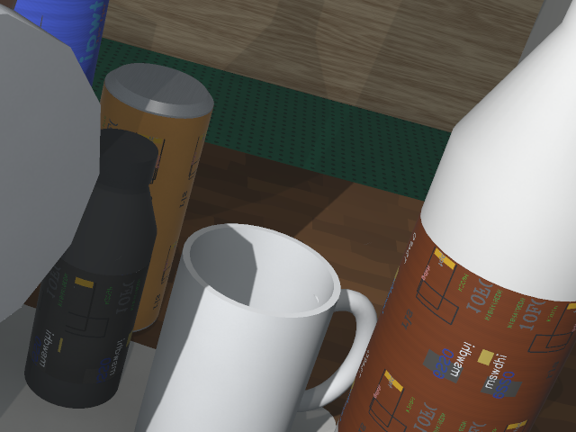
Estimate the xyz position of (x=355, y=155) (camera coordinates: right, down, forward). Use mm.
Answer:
(186, -166, 2730)

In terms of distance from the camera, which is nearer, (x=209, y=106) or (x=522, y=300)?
(x=522, y=300)

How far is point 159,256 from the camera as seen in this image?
50.1cm

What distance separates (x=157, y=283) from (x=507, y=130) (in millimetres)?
225

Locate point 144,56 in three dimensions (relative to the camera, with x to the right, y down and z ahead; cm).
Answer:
(-42.1, -46.9, 292.6)

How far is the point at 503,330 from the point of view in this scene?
1.203 ft

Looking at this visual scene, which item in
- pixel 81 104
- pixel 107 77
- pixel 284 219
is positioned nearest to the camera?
pixel 81 104

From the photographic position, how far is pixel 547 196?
34.2 centimetres

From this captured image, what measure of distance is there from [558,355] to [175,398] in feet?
0.518

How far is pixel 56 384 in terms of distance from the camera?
457 mm

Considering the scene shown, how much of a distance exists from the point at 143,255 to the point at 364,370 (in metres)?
0.108

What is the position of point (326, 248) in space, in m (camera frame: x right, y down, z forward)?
(0.025, 0.022, 0.662)

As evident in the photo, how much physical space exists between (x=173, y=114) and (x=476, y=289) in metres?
0.170

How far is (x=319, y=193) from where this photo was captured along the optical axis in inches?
28.74

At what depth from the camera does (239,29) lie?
294.1 cm

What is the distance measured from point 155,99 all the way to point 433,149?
2.515 m

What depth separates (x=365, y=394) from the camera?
414 mm

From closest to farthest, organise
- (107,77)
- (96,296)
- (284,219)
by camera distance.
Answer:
1. (96,296)
2. (107,77)
3. (284,219)

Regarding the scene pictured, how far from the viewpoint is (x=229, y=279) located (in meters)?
0.458

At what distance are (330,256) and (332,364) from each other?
11.8 centimetres

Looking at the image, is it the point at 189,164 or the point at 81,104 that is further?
the point at 189,164

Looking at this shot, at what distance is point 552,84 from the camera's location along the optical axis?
34.4cm
